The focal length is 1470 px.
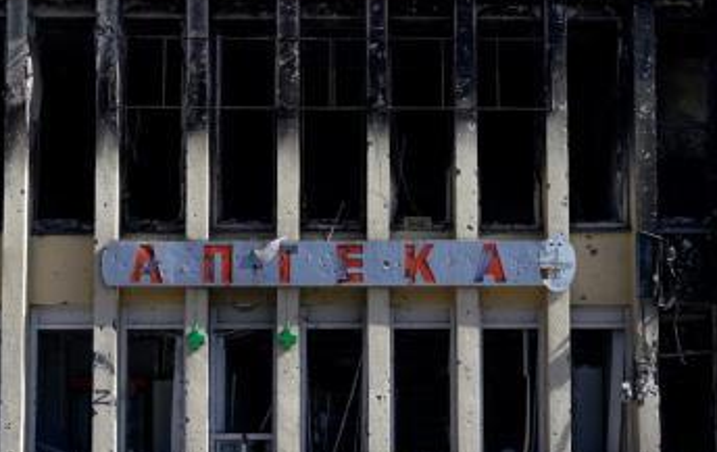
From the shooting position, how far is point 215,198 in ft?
68.2

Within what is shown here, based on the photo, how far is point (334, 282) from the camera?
20.2 m

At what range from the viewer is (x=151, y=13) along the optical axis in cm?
2070

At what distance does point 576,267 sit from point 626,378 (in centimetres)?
169

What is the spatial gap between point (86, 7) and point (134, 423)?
5.83 m

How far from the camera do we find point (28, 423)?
2037 cm

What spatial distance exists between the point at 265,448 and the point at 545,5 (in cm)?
731

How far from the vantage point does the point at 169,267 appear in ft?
66.2

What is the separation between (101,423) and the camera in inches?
789

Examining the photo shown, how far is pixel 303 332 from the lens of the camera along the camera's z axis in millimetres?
20491

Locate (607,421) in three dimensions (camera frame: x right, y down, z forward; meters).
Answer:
(3.52, 2.77, 20.69)

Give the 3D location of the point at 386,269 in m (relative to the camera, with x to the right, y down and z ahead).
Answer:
(0.39, 0.60, 20.21)

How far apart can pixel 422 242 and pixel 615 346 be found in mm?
3156

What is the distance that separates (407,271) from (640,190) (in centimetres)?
344

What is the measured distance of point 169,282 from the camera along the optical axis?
20154 mm

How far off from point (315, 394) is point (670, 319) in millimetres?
5106

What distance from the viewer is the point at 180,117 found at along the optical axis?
21.1 metres

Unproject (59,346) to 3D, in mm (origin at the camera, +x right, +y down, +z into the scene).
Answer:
(-4166, 1687, 20701)
